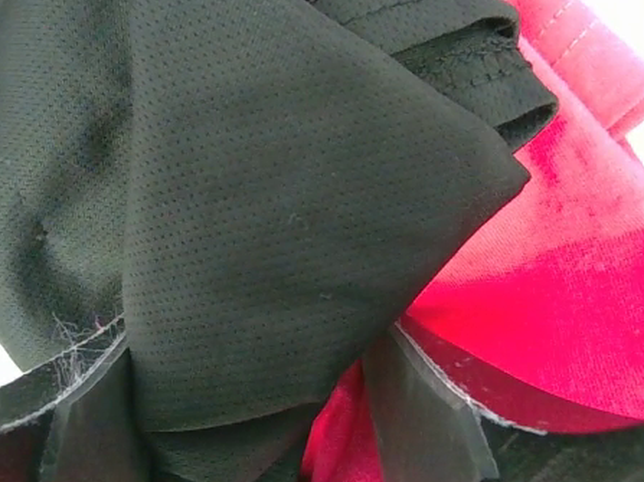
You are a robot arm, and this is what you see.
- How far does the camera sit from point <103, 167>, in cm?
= 12.1
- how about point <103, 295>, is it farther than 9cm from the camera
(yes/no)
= yes
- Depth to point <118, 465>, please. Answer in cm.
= 9.6
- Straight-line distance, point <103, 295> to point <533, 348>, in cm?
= 11.3
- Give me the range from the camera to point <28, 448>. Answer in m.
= 0.060
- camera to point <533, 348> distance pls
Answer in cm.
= 15.6
